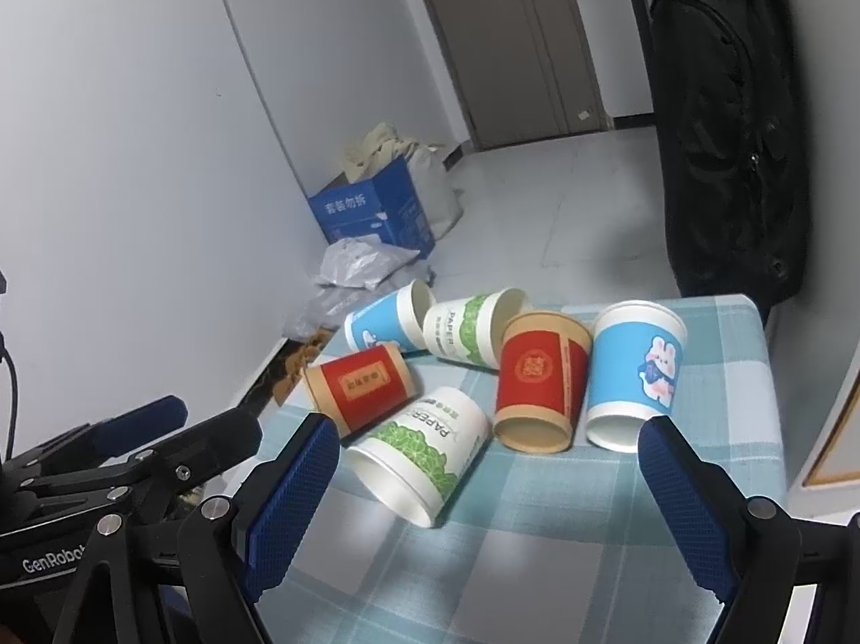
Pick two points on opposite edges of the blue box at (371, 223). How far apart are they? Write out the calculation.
Actual size: about 34.5 cm
Edge pixels: (328, 241), (419, 204)
Apparent size = sqrt((419 - 328)^2 + (241 - 204)^2) = 98 px
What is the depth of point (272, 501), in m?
0.072
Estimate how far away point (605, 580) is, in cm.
18.6
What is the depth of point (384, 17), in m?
1.758
